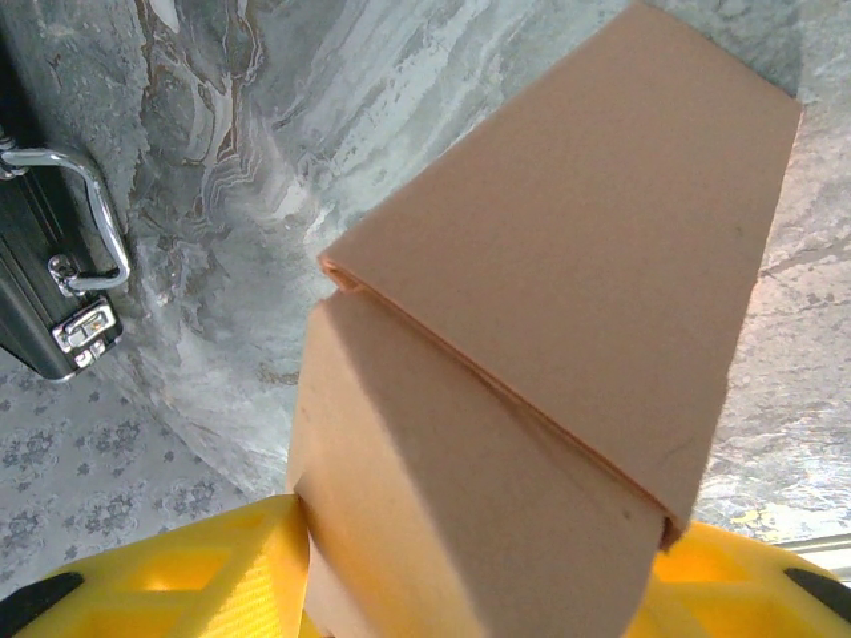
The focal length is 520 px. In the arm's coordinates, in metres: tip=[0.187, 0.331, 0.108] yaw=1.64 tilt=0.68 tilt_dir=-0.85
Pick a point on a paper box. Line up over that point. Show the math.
Paper box: at (519, 355)
Spot straight below the gripper: (433, 516)
Error right in the picture ≈ 0.008 m
Error up in the picture ≈ 0.043 m
Picture right, in the arm's axes = (cos(yaw), sin(yaw)) = (cos(1.64), sin(1.64)) = (-0.069, 0.998)
Picture up, in the arm's axes = (-sin(yaw), cos(yaw)) = (-0.998, -0.069)
Move = error right × picture right + error up × picture up = 0.008 × (-0.069, 0.998) + 0.043 × (-0.998, -0.069) = (-0.043, 0.005) m
Goal = tip + move = (0.187, 0.331) + (-0.043, 0.005) = (0.144, 0.336) m
Length of the move = √((-0.043)² + 0.005²) = 0.043 m
Lined up before moving (within 0.02 m)? 0.043 ≥ 0.02, so no
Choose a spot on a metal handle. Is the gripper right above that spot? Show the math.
Metal handle: at (72, 282)
Spot straight below the gripper: (433, 516)
Error right in the picture ≈ -0.292 m
Error up in the picture ≈ -0.123 m (as if seen from straight overhead; perspective puts the point's pixel above the landing spot)
Picture right, in the arm's axes = (cos(yaw), sin(yaw)) = (cos(1.64), sin(1.64)) = (-0.069, 0.998)
Picture up, in the arm's axes = (-sin(yaw), cos(yaw)) = (-0.998, -0.069)
Move = error right × picture right + error up × picture up = -0.292 × (-0.069, 0.998) + (-0.123) × (-0.998, -0.069) = (0.143, -0.283) m
Goal = tip + move = (0.187, 0.331) + (0.143, -0.283) = (0.330, 0.048) m
Length of the move = √(0.143² + (-0.283)²) = 0.317 m
Lined up (within 0.02 m)? 0.317 ≥ 0.02, so no
